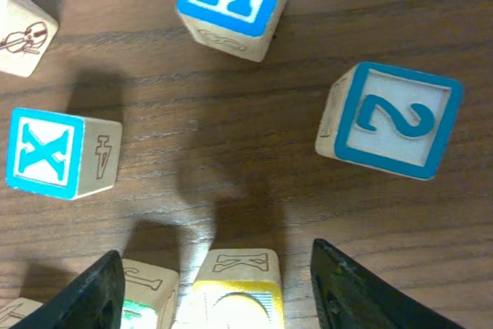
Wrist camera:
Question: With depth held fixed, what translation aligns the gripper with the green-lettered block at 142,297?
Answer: Adjust 0.024 metres to the left and 0.020 metres down.

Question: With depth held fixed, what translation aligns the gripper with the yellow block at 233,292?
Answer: Adjust 0.009 metres to the right and 0.011 metres down.

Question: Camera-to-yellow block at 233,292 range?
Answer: Looks like 0.101 metres.

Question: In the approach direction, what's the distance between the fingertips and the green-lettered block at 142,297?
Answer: 0.007 metres in the pointing direction.

